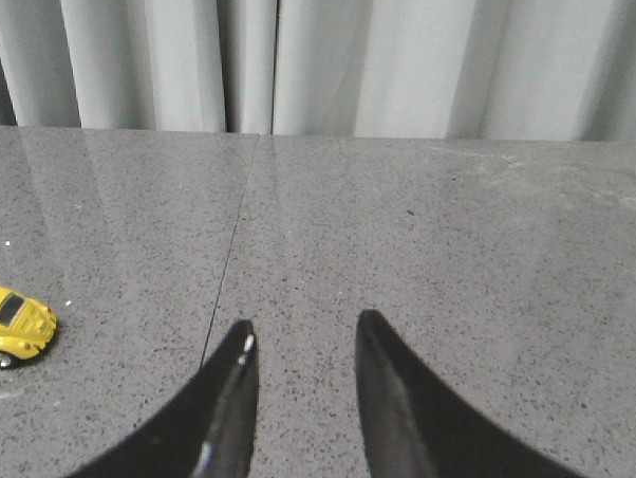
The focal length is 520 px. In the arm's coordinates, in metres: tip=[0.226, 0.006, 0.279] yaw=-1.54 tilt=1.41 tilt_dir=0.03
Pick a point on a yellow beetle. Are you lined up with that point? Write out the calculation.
Yellow beetle: at (11, 327)
Where the gripper would land if it went straight down: below the image
Offset right in the image: about -0.191 m
Offset up in the image: about 0.166 m
Image right, in the arm's axes = (cos(yaw), sin(yaw)) = (cos(-1.54), sin(-1.54)) = (0.031, -1.000)
Image up, in the arm's axes = (-sin(yaw), cos(yaw)) = (1.000, 0.031)
Move = offset right * image right + offset up * image up = -0.191 * (0.031, -1.000) + 0.166 * (1.000, 0.031) = (0.160, 0.196) m
New position = tip + move = (0.226, 0.006) + (0.160, 0.196) = (0.386, 0.202) m
Distance to move = sqrt(0.160^2 + 0.196^2) = 0.253 m
Lined up (within 0.02 m)? 0.253 >= 0.02, so no
